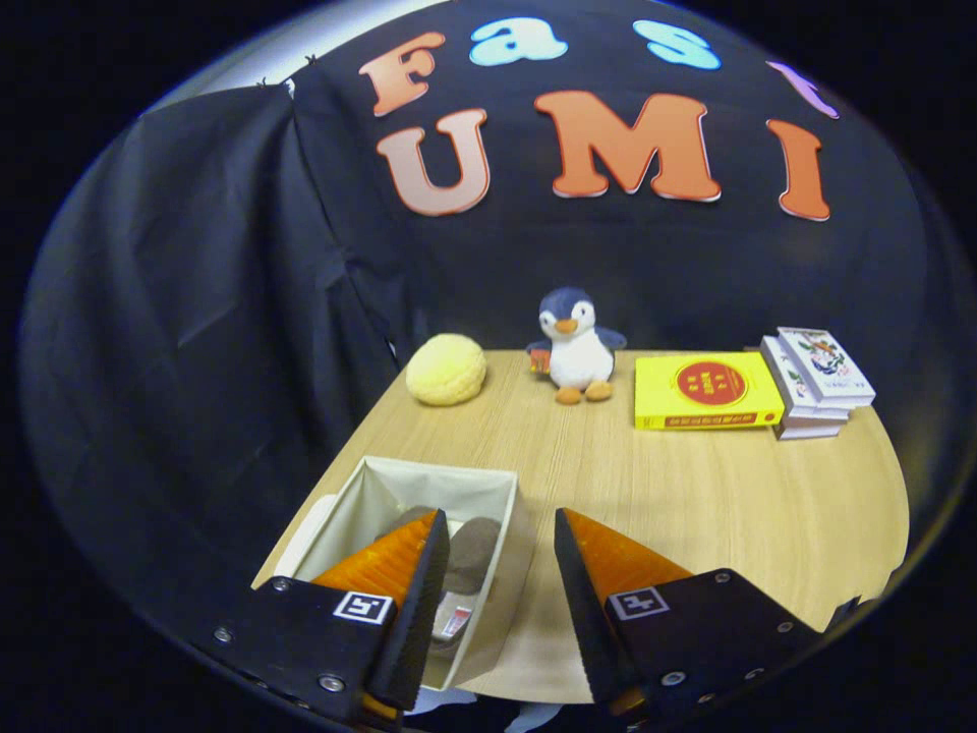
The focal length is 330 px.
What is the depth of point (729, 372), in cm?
50.4
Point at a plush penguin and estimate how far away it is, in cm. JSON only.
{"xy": [576, 346], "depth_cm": 57.5}
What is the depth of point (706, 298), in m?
0.611
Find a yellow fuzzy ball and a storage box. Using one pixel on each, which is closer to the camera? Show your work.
Yellow fuzzy ball: at (446, 370), depth: about 61.7 cm
Storage box: at (498, 586), depth: about 22.6 cm
Comparison: 22.6 < 61.7
Closer to the camera: storage box
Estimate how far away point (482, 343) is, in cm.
97.3
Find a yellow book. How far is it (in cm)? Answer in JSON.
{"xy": [706, 391], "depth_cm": 48.7}
